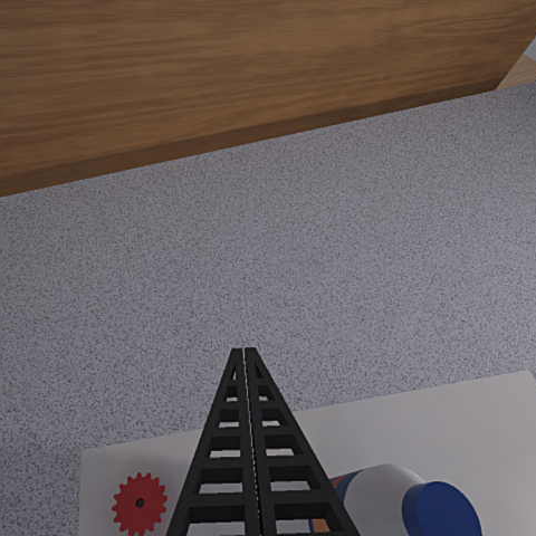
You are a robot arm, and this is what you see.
Input: Say whether the bottle is left of the gripper.
Output: no
Input: Say whether the point at x=283, y=250 is left of the gripper.
Output: no
Input: Say whether the gear is left of the gripper.
Output: yes
Input: In the wrist-mounted camera's frame, is an up or a down shift needed to point at the gear? Use a full sentence.
Output: In the wrist camera image, pointing straight at the gear requires the gripper to move down.
Input: Tool tip moves 25 cm along its heading. Still short of the point at x=229, y=337 afterwards?
Output: no
Input: How far must I translate sideways so my jaws align with the point at x=229, y=337? Measure in centimeters. Use a full sentence.
Output: Lining my fingers up with the point at x=229, y=337 takes a sideways move of 0.2 cm left.
Input: How far does the hand need to go straight ahead to be even with the gear? Measure in centimeters. Use a full sentence.
Output: Along the tool axis, the gear sits beyond the tool tip by 1.7 cm.
